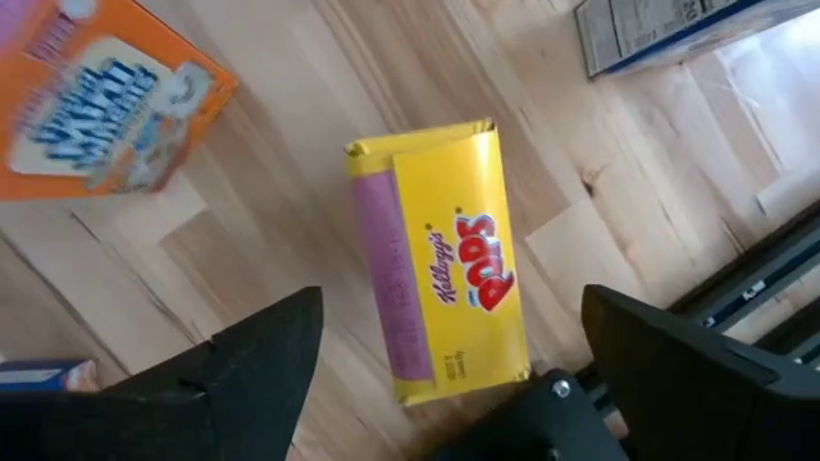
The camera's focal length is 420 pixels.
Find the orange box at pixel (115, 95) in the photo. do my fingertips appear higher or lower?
Lower
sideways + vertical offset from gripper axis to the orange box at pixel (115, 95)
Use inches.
4.4 inches to the left, then 2.0 inches up
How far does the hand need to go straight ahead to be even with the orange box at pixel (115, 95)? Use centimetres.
Approximately 4.8 centimetres
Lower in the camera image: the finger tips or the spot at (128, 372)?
The spot at (128, 372)
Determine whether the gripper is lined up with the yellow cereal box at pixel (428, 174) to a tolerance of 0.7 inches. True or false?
False
